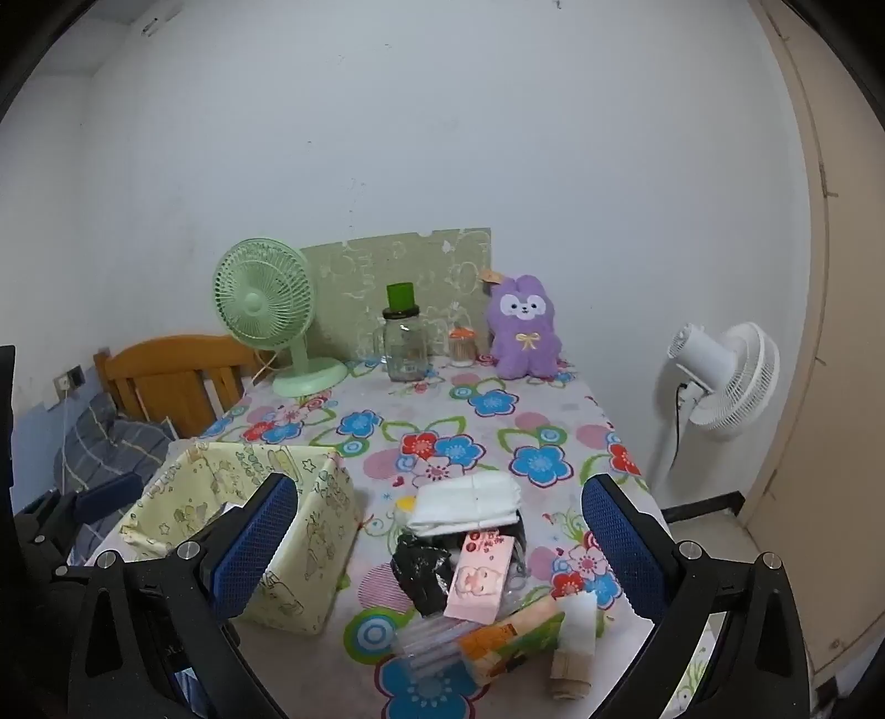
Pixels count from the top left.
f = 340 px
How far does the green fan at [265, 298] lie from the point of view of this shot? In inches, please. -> Roughly 20.9 inches.
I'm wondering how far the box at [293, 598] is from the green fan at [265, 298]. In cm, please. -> About 49.7 centimetres apart.
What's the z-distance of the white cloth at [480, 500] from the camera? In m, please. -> 0.268 metres from the camera.
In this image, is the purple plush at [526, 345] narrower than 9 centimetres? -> No
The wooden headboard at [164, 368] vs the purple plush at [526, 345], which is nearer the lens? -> That would be the purple plush.
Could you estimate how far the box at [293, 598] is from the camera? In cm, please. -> It's roughly 18.3 centimetres from the lens.
